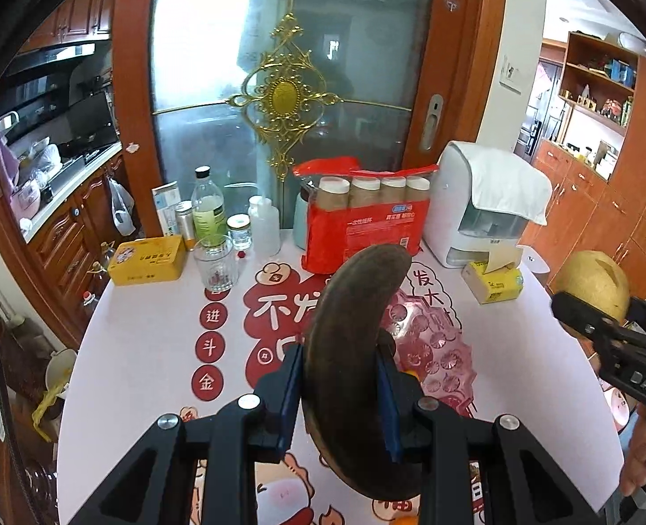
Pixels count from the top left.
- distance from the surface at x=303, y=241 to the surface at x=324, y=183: 17.1 centimeters.
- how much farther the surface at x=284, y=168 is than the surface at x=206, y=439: 56.4 centimeters.
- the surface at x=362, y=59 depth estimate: 46.9 centimeters.
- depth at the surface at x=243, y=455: 5.3 centimeters.
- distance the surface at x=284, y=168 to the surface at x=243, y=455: 64.0 centimeters.
